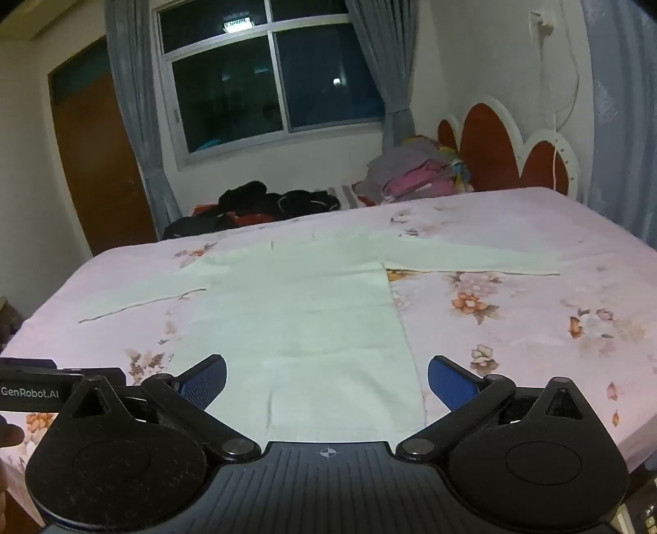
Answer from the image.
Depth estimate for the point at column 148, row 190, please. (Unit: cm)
I'd estimate 200.6 centimeters.
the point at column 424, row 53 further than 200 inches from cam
No.
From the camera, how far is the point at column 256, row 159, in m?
About 2.085 meters from the camera.
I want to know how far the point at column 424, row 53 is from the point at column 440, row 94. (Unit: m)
Roughly 0.350 meters in a straight line.
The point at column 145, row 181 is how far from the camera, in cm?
197.4 centimeters from the camera.
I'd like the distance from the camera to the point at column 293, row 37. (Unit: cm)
Depth: 175.4 centimeters.
